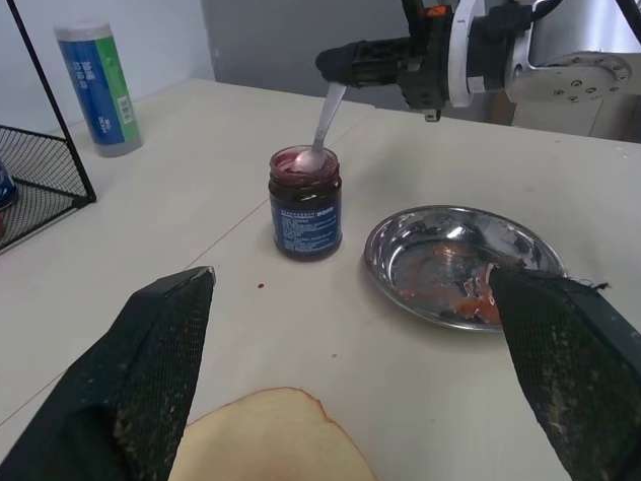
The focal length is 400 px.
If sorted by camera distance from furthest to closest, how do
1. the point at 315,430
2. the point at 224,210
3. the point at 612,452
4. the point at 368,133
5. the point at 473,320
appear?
the point at 368,133 → the point at 224,210 → the point at 473,320 → the point at 315,430 → the point at 612,452

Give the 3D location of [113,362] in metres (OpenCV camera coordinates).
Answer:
(-0.031, 0.019, 0.060)

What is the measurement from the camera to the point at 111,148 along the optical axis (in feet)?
1.61

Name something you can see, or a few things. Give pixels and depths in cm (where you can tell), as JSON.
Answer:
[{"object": "open jam jar", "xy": [304, 203], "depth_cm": 29.0}, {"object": "steel dish", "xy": [455, 263], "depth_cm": 31.2}, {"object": "spoon", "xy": [326, 126]}]

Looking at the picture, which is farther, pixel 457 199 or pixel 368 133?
pixel 368 133

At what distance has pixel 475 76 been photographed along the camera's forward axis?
0.25 meters

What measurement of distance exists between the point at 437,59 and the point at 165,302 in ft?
0.79

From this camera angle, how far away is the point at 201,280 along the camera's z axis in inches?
3.59

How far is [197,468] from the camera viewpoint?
0.18 metres

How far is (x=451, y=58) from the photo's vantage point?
0.811 ft

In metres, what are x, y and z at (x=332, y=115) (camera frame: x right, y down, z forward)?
(0.009, -0.095, 0.305)

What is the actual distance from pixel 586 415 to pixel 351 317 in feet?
0.70

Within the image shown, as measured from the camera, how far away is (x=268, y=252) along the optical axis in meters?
0.34

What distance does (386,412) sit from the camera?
21.7 centimetres

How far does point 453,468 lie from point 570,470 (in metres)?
0.14

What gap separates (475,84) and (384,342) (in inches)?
6.93

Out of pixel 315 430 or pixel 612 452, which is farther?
pixel 315 430

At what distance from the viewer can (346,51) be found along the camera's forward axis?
273mm
